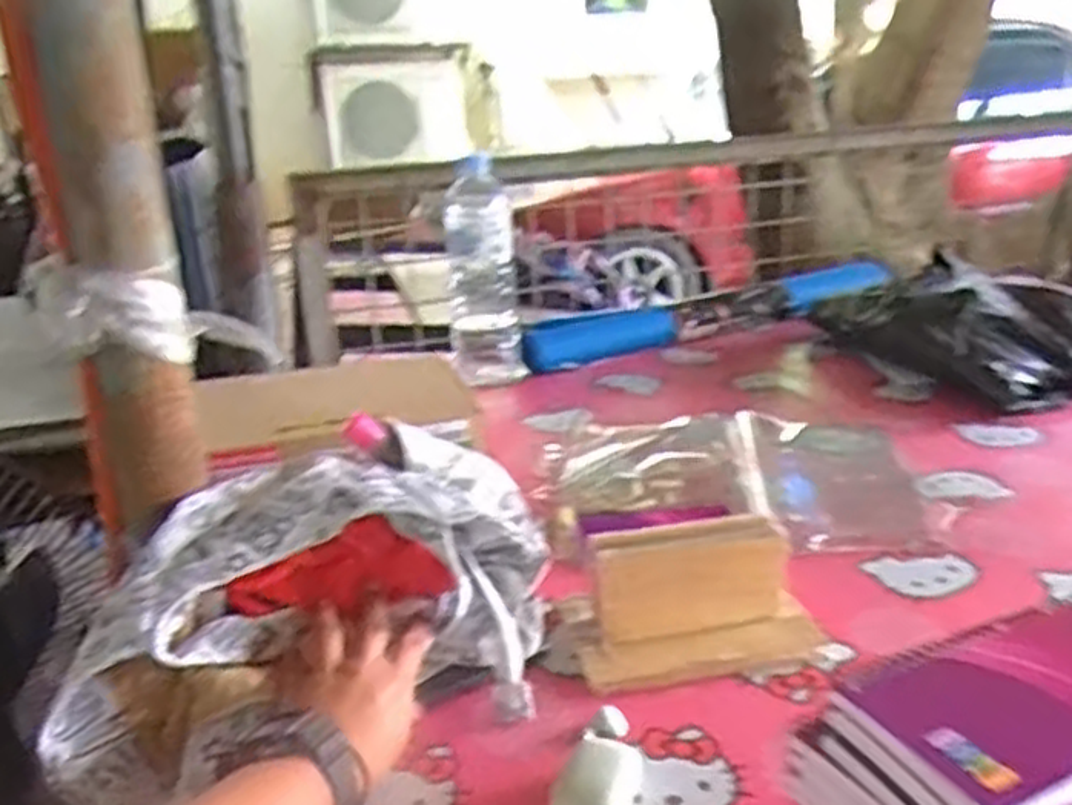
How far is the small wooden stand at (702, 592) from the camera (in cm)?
64.8
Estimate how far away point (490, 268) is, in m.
1.161
